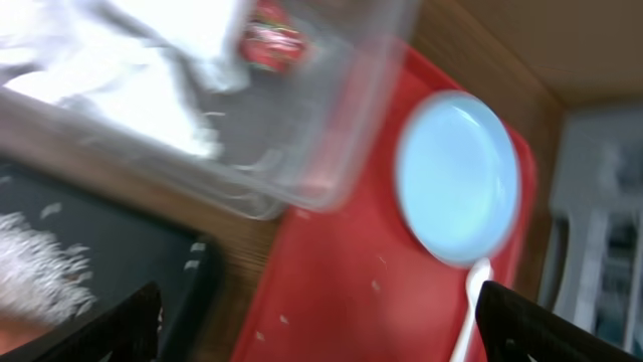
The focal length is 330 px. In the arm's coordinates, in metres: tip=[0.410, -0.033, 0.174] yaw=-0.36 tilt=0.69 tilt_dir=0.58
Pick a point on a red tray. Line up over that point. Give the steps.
Red tray: at (360, 301)
Spot straight below the gripper: (220, 240)
Error right in the picture ≈ 0.130 m
Error up in the picture ≈ -0.062 m
Picture right, in the arm's axes = (cos(yaw), sin(yaw)) = (cos(-0.36), sin(-0.36)) = (0.936, -0.352)
Picture up, in the arm's axes = (-sin(yaw), cos(yaw)) = (0.352, 0.936)
Move = error right * picture right + error up * picture up = 0.130 * (0.936, -0.352) + (-0.062) * (0.352, 0.936) = (0.100, -0.104) m
Target = tip + move = (0.410, -0.033) + (0.100, -0.104) = (0.510, -0.137) m
Length of the move = sqrt(0.100^2 + (-0.104)^2) = 0.144 m
Lined up before the move (within 0.02 m)? 0.144 >= 0.02, so no
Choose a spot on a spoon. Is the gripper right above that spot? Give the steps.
Spoon: at (480, 273)
Spot straight below the gripper: (220, 240)
Error right in the picture ≈ 0.288 m
Error up in the picture ≈ -0.047 m
Picture right, in the arm's axes = (cos(yaw), sin(yaw)) = (cos(-0.36), sin(-0.36)) = (0.936, -0.352)
Picture up, in the arm's axes = (-sin(yaw), cos(yaw)) = (0.352, 0.936)
Move = error right * picture right + error up * picture up = 0.288 * (0.936, -0.352) + (-0.047) * (0.352, 0.936) = (0.253, -0.145) m
Target = tip + move = (0.410, -0.033) + (0.253, -0.145) = (0.663, -0.178) m
Length of the move = sqrt(0.253^2 + (-0.145)^2) = 0.292 m
Lined up (within 0.02 m)? 0.292 >= 0.02, so no
